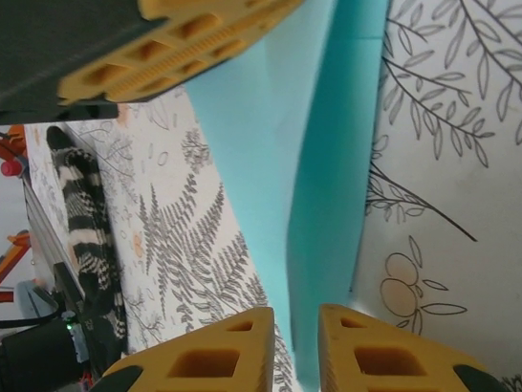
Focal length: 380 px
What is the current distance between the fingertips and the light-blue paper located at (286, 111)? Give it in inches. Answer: About 2.2 inches straight-line.
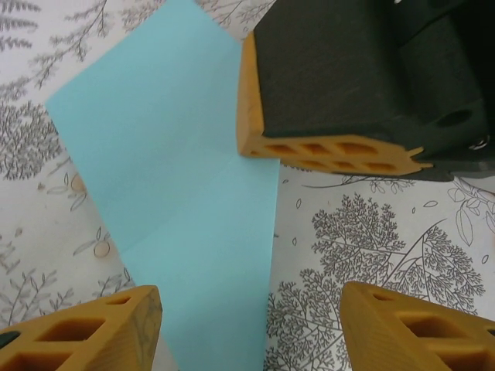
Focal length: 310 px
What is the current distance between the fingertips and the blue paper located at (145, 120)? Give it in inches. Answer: About 4.0 inches straight-line.
